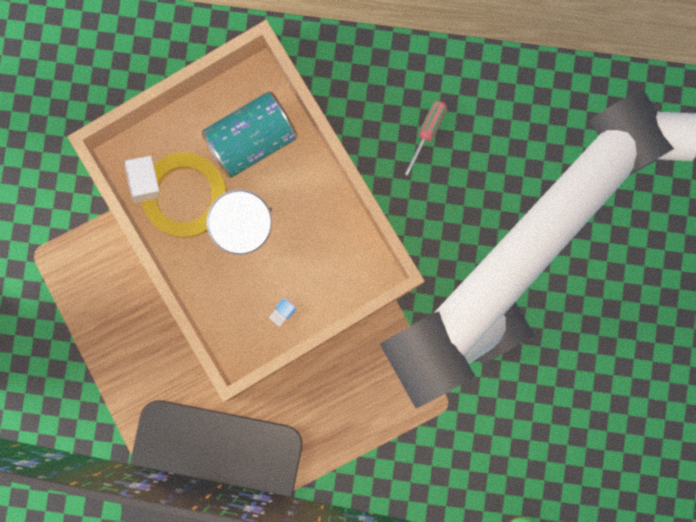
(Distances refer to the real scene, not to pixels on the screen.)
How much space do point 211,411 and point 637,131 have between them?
661 millimetres

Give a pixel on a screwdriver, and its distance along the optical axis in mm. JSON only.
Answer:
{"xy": [430, 127], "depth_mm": 1742}

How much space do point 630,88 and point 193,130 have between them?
59.7cm

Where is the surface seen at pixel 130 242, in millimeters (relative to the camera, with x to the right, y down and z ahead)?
(-281, -24, 1675)

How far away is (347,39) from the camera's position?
69.81 inches

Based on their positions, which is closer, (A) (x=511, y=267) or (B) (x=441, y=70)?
(A) (x=511, y=267)

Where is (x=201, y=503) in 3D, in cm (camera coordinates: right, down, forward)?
(-15.5, 25.6, 137.0)

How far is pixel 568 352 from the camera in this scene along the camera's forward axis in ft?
5.694

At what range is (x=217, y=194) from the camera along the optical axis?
172.9 cm

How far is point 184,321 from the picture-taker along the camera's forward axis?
1666mm

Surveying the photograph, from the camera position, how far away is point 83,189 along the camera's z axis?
5.766ft

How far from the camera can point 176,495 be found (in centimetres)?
139.5

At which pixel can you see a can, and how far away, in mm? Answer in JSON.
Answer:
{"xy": [239, 222], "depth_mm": 1677}

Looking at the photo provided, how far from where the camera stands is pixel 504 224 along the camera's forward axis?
1.751 m

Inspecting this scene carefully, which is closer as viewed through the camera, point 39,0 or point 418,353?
point 418,353

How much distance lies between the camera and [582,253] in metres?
1.747

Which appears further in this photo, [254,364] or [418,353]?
[254,364]

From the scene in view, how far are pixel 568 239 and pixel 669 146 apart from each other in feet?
0.557

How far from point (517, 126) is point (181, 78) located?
0.456 metres
